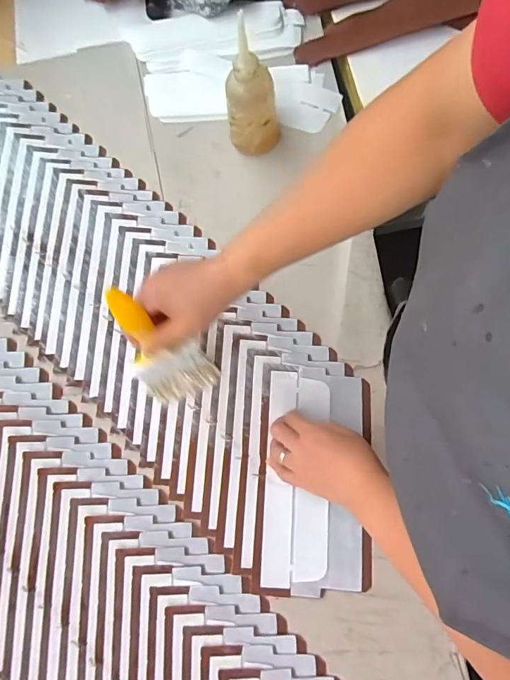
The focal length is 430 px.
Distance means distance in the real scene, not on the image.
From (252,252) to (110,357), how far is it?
0.252 meters

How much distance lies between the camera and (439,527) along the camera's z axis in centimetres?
21.9

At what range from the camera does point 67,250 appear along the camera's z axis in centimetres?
56.8

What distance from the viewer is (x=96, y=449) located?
49.4 centimetres

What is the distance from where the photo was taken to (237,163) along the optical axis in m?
0.608

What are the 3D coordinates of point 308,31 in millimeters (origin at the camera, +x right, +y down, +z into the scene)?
(81, -453, 658)

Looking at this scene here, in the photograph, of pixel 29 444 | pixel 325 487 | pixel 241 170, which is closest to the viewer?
pixel 325 487

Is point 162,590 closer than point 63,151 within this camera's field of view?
Yes

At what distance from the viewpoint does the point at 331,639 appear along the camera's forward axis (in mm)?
425

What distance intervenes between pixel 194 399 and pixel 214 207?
26.0 cm

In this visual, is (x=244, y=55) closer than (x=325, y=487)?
No

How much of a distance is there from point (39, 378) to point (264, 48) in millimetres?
557

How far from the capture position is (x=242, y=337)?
0.518 meters

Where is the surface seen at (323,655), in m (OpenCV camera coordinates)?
(0.071, 0.327, 0.421)

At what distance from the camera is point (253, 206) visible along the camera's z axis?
58.5 cm

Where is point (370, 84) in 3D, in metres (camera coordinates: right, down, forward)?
(0.170, -0.371, 0.644)

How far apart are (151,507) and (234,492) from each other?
9.4cm

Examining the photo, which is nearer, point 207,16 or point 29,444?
point 29,444

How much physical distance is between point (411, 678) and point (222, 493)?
267 millimetres

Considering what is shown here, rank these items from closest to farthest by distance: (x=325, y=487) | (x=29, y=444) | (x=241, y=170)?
1. (x=325, y=487)
2. (x=29, y=444)
3. (x=241, y=170)

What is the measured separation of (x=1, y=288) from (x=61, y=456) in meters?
0.233

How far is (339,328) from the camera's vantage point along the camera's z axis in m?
0.514

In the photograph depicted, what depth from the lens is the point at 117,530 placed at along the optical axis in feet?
1.512
